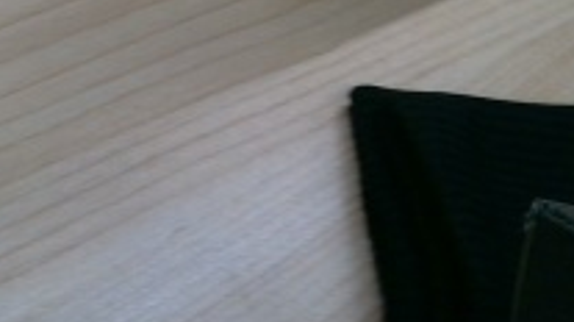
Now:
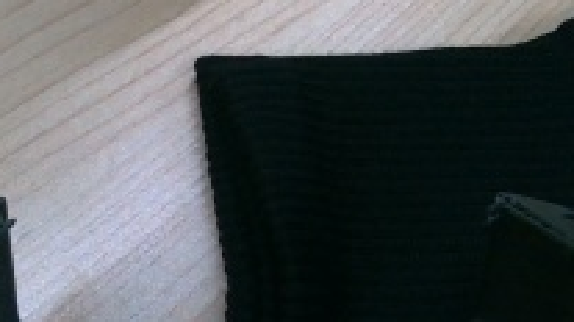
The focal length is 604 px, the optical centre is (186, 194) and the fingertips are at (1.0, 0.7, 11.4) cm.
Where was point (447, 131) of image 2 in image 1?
out of view
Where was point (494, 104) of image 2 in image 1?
out of view
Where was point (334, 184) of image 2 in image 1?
[494, 214]
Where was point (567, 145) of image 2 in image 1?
out of view
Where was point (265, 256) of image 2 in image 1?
[441, 268]
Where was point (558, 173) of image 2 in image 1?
out of view
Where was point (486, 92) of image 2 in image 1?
out of view
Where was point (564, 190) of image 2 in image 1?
out of view
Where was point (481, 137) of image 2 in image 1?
out of view
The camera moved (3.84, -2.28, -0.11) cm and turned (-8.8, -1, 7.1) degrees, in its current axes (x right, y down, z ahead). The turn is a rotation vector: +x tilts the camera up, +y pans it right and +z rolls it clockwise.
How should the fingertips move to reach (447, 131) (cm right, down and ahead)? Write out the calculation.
In image 1: out of view, so can't triangulate
Depth ~ 14.5 cm
Right of the camera = (x - centre x) * depth / focal length = (447 - 186) * 14.5 / 604 = 6.3 cm
Down from the camera = (y - centre y) * depth / focal length = (131 - 194) * 14.5 / 604 = -1.5 cm
From the fingertips = (right, down, depth) - fingertips = (6.3, -1.5, 14.5) - (1.0, 0.7, 11.4) = (5.3, -2.2, 3.1) cm
Between the fingers? no
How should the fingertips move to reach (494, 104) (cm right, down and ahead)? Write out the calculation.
In image 1: out of view, so can't triangulate
Depth ~ 14.9 cm
Right of the camera = (x - centre x) * depth / focal length = (494 - 186) * 14.9 / 604 = 7.6 cm
Down from the camera = (y - centre y) * depth / focal length = (104 - 194) * 14.9 / 604 = -2.2 cm
From the fingertips = (right, down, depth) - fingertips = (7.6, -2.2, 14.9) - (1.0, 0.7, 11.4) = (6.6, -2.9, 3.5) cm
Between the fingers? no
